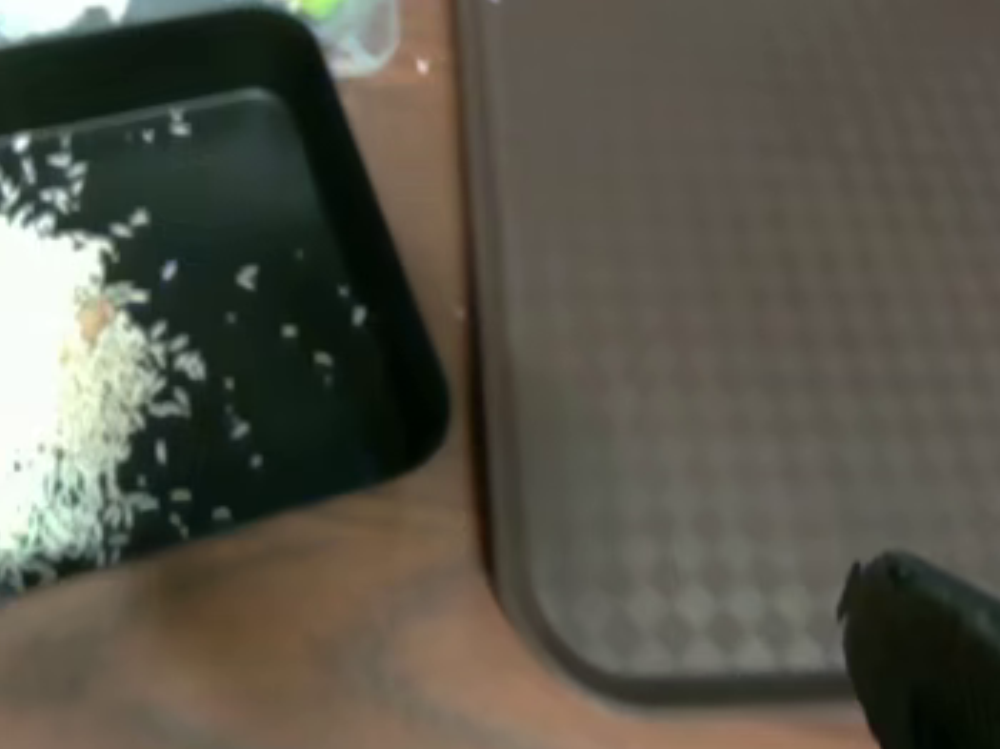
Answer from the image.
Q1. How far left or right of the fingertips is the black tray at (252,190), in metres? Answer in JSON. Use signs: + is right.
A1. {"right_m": -0.057}

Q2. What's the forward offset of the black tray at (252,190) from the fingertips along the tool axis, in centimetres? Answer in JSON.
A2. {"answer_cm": 26.5}

